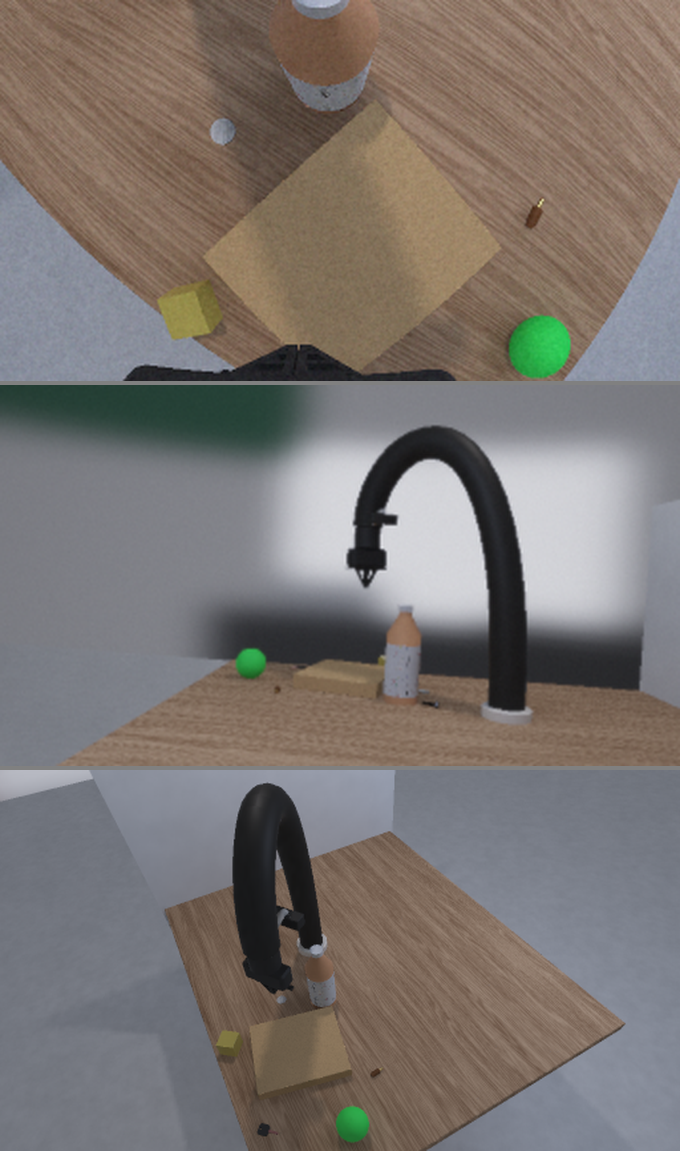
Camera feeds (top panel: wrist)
1. How far are the gripper fingertips from the plug (inches)? No need to be exact. Number only.
12
2. How far does the TCP still need to travel forward to reach the level of the block at x=190, y=311 (inches)? No need to be exact. Number only.
7
3. What planar move lines the claw up with the bottle, no forward motion (inches)? No need to be exact. Number only. Count right and up as positive.
[0, 6]
